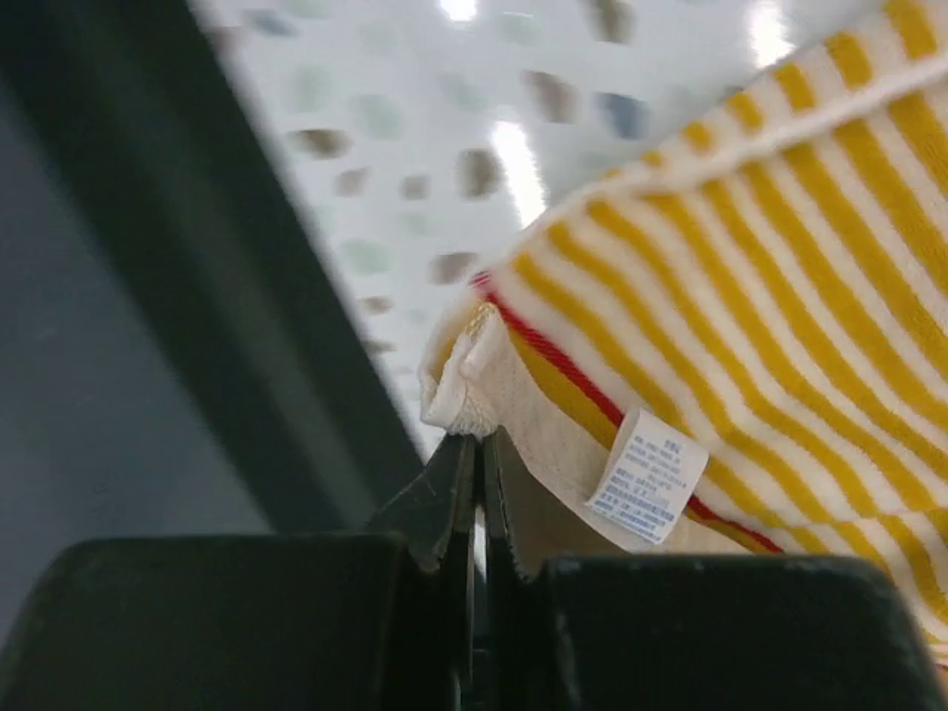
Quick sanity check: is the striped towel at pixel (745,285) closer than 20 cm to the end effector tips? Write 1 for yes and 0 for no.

1

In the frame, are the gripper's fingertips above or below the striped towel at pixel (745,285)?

below

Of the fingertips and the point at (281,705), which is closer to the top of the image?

the fingertips

